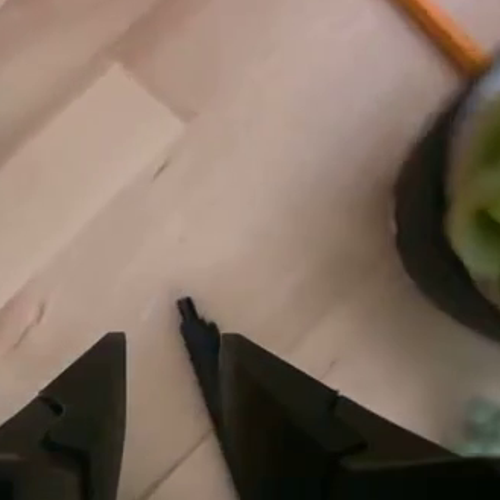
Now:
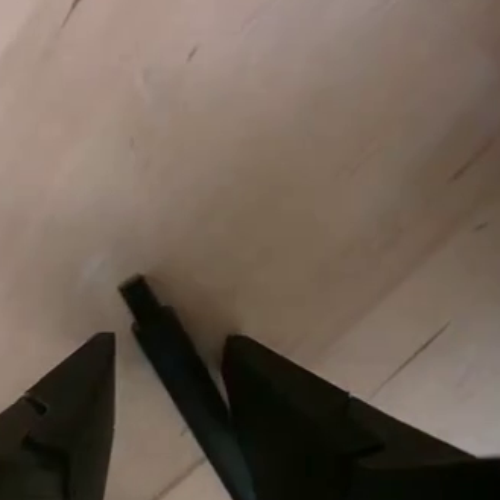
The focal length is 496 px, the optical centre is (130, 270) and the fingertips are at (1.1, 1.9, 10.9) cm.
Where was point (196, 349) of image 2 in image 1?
[217, 336]
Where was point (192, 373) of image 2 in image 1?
[211, 353]
